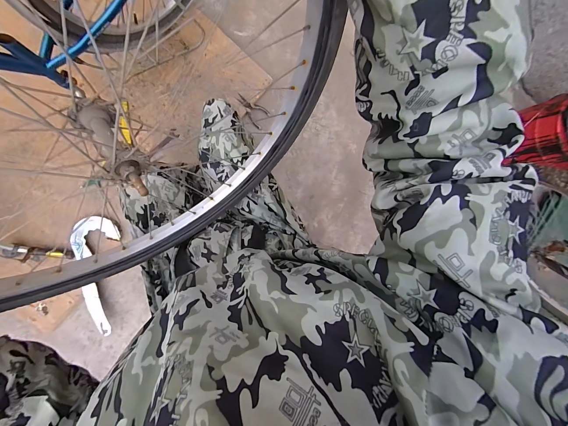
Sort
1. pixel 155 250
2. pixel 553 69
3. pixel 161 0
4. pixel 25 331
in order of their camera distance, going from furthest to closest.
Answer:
pixel 553 69
pixel 25 331
pixel 161 0
pixel 155 250

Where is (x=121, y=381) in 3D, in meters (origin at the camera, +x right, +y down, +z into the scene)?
(-0.150, 0.156, 0.227)

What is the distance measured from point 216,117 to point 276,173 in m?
0.505

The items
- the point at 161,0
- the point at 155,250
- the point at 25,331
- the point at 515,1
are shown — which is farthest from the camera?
the point at 25,331

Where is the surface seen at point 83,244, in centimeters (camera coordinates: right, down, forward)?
(-73.4, 11.5, 90.5)

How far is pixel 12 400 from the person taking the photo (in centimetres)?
29.0

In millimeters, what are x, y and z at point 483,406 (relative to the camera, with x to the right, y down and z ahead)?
(115, 112, 143)

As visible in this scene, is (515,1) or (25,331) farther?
(25,331)

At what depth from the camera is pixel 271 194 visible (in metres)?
0.537

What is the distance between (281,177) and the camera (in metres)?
1.040

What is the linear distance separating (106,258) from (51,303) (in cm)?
76.9

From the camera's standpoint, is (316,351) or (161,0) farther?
(161,0)

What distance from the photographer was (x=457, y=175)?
0.689 ft

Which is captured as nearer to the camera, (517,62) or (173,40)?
(517,62)

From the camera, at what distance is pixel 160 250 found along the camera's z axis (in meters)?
0.477

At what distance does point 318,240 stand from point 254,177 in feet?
2.126

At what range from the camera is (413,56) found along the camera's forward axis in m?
0.173

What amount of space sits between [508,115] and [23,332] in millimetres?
1425

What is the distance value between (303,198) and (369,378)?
90.3 centimetres

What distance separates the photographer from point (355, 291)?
0.219 metres

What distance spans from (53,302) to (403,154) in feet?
4.013

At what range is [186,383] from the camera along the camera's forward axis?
6.64 inches

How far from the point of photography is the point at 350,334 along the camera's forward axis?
0.652 feet
